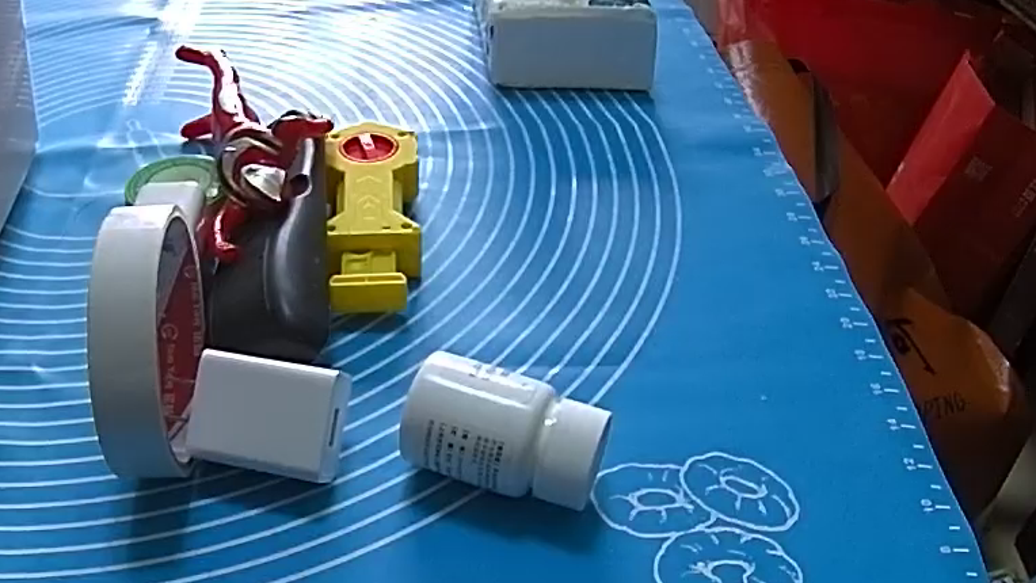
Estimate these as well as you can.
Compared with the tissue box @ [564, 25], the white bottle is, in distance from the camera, closer.
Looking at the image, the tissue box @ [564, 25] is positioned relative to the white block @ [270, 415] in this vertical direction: up.
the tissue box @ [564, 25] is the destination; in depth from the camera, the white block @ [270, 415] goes farther
